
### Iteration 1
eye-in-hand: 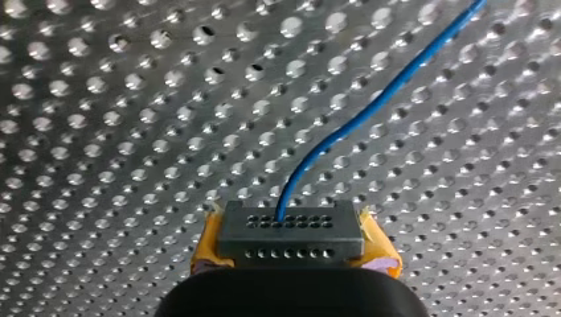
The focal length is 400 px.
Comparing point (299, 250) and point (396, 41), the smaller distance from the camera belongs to point (299, 250).
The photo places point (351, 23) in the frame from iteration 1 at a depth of 17.7cm.

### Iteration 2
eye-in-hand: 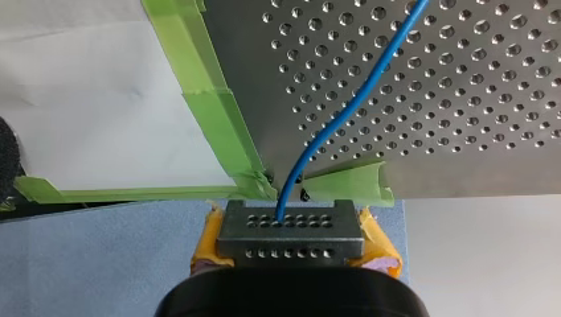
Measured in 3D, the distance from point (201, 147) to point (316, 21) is 17.5cm.

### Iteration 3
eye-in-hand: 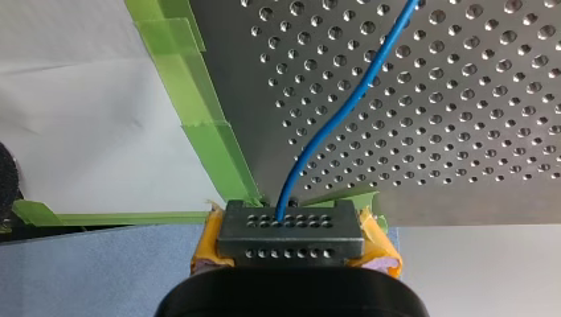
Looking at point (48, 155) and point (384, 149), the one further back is point (48, 155).
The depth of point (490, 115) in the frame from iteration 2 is 29.9cm.
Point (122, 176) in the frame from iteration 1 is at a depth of 24.0cm.
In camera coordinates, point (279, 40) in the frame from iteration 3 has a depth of 26.6cm.
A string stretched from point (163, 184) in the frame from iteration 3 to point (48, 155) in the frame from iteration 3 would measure 12.2cm.
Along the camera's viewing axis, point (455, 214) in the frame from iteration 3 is 37.3cm out.
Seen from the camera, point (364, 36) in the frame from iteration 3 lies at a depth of 25.3cm.
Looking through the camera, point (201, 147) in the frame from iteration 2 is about 38.4cm away.
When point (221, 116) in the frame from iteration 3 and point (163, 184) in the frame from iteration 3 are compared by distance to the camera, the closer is point (221, 116) in the frame from iteration 3.
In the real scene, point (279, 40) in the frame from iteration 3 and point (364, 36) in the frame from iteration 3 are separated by 5.5cm, point to point.
